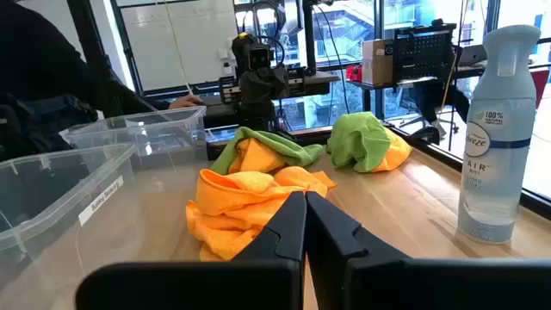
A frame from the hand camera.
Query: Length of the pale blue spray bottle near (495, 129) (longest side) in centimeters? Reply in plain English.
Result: End to end, the pale blue spray bottle near (495, 129) spans about 24.1 cm.
